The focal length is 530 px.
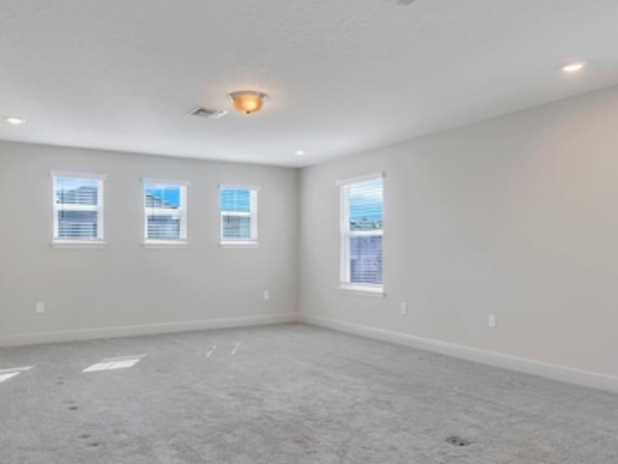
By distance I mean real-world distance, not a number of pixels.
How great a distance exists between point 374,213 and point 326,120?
1956 mm

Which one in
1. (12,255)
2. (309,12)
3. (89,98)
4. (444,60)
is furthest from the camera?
(12,255)

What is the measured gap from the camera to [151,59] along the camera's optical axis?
12.0 feet

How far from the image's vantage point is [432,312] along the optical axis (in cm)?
603

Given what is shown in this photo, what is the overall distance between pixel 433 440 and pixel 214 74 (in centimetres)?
296

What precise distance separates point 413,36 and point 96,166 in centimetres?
478

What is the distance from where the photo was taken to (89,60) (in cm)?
366

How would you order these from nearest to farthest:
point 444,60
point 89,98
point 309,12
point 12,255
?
point 309,12
point 444,60
point 89,98
point 12,255

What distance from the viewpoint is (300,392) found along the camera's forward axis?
4220 mm

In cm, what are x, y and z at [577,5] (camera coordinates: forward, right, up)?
(302, 146, 123)

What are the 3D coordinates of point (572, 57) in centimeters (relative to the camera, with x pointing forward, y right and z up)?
(380, 181, 120)

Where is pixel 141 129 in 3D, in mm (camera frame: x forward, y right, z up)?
(5670, -1813, 1096)

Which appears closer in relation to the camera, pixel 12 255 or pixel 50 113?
pixel 50 113

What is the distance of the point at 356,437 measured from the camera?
3.21 metres

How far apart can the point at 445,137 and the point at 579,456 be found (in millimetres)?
3764

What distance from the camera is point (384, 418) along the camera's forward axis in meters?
3.58

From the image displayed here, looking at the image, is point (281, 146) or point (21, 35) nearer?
point (21, 35)

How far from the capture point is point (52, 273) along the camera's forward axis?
640 centimetres

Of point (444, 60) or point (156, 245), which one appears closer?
point (444, 60)

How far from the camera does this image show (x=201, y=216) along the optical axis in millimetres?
7511

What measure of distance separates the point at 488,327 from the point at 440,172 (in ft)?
5.84

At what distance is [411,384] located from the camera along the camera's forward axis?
178 inches

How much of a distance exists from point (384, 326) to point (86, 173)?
4.25 meters
